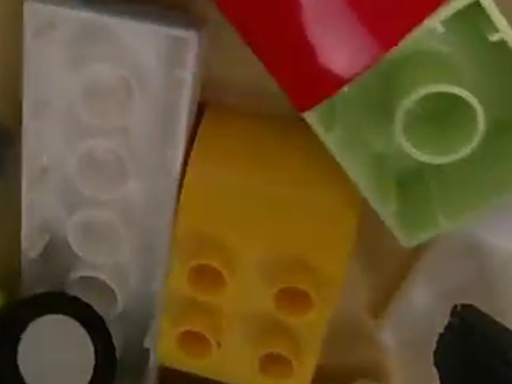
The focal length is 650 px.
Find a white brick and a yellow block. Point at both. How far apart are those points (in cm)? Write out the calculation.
White brick: at (103, 149), depth ≈ 12.4 cm
Yellow block: at (262, 249), depth ≈ 11.8 cm
Gap across the image ≈ 3.5 cm
Depth gap = 12.4 - 11.8 = 0.6 cm
Distance = √(gap across the image² + depth gap²) = √(3.5² + 0.6²) = 3.6 cm
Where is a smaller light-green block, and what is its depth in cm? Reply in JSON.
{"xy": [451, 115], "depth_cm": 10.0}
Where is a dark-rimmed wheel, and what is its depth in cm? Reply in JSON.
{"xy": [47, 364], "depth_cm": 12.7}
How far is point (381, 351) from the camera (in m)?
0.146
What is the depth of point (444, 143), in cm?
10.1
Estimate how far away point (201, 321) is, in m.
0.125
